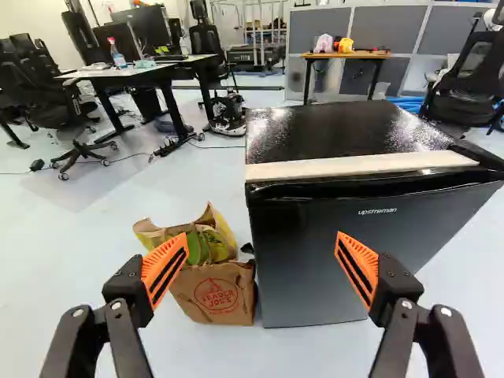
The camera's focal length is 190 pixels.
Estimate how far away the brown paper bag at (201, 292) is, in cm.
76.5
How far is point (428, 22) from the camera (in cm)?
209.1
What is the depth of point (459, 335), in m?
0.086
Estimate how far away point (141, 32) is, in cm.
177.1
